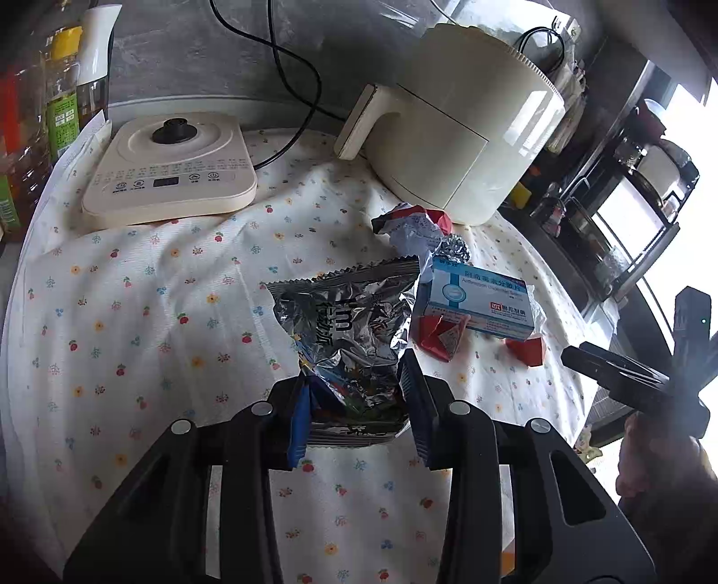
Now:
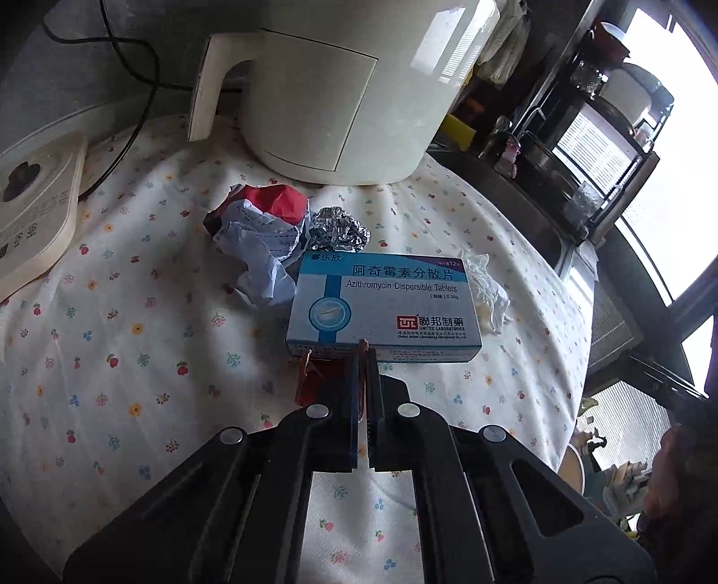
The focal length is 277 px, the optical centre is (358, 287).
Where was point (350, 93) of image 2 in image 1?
[467, 160]
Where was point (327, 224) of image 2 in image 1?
[450, 241]
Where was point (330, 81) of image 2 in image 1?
[457, 149]
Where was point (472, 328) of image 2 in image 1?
[530, 317]
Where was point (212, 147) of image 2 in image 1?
[350, 168]
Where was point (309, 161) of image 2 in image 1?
[429, 199]
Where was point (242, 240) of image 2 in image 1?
[409, 237]
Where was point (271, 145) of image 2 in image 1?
[404, 180]
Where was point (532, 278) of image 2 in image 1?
[562, 312]
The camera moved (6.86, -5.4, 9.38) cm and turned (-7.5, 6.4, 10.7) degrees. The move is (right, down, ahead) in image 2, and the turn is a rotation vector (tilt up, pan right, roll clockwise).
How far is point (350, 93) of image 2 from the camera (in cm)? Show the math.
Match in image 1: (467, 160)
Lens distortion: too large to triangulate
Depth by eye: about 17.1 cm
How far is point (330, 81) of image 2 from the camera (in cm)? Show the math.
Match in image 1: (457, 149)
Lens distortion: too large to triangulate
Depth by eye: about 16.2 cm
